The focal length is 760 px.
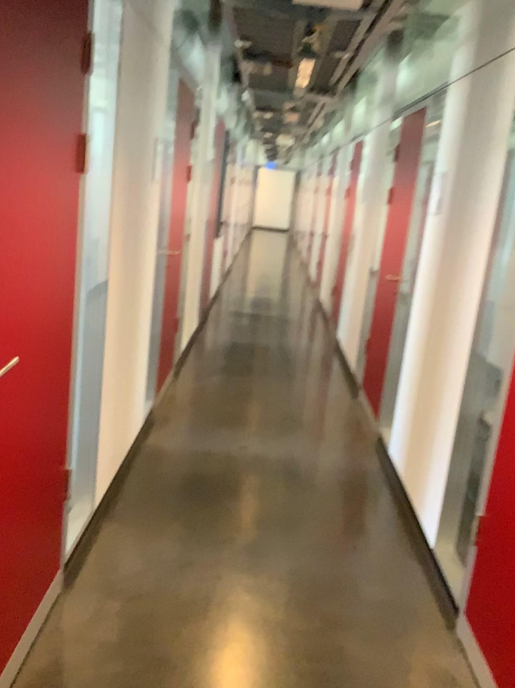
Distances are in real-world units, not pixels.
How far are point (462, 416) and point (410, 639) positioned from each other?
959 mm

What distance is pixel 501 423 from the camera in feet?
8.62

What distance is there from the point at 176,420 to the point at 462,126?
2.43 metres

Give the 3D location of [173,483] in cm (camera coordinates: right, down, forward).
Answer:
(-43, 71, 382)

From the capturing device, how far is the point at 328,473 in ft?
13.8

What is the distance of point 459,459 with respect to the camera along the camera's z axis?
318cm

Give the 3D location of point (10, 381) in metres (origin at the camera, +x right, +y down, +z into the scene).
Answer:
(-0.63, 0.10, 1.94)

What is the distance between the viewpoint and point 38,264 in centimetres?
202

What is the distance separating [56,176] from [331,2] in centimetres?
168

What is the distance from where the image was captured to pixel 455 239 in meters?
3.60

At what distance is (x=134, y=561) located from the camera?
3.02 metres

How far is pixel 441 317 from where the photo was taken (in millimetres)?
3673

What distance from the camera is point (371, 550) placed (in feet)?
11.0

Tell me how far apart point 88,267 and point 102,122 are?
1.64ft

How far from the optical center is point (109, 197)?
2893mm

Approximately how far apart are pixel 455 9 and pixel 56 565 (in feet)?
11.3

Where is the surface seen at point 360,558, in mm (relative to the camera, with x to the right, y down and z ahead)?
(450, 936, 3275)

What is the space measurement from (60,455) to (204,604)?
31.8 inches
